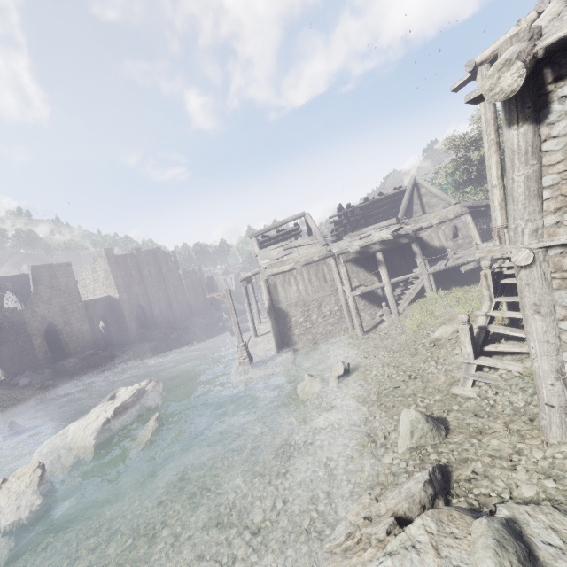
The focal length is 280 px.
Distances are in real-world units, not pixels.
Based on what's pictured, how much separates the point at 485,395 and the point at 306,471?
16.6 feet

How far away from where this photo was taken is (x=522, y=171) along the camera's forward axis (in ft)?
15.8

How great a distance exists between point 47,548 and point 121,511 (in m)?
1.99

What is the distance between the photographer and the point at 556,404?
16.5 feet

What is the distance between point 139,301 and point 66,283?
1022 cm

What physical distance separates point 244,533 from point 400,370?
7221mm

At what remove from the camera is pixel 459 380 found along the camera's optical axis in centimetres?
835

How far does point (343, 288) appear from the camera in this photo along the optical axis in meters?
19.2

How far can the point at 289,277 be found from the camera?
19359 mm

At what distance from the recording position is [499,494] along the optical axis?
4883 millimetres

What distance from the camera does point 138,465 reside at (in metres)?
11.4

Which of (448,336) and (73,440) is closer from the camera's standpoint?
(448,336)

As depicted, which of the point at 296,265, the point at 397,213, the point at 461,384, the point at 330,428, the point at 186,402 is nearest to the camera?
the point at 461,384

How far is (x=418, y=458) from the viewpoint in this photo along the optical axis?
6406 mm

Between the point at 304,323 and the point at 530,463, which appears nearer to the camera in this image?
the point at 530,463

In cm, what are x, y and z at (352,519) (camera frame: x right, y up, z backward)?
(134, -461, -553)

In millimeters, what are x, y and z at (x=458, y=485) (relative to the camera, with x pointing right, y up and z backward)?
(3298, -3816, -5344)

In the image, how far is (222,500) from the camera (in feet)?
25.8

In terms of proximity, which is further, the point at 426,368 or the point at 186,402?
the point at 186,402

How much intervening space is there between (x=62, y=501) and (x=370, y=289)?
1666 cm

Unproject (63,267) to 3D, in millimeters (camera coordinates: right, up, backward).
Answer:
(-23661, 1761, -30469)

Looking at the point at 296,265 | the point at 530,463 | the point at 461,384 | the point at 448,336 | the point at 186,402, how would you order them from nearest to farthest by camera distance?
the point at 530,463 < the point at 461,384 < the point at 448,336 < the point at 186,402 < the point at 296,265

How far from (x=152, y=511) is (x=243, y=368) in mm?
9507
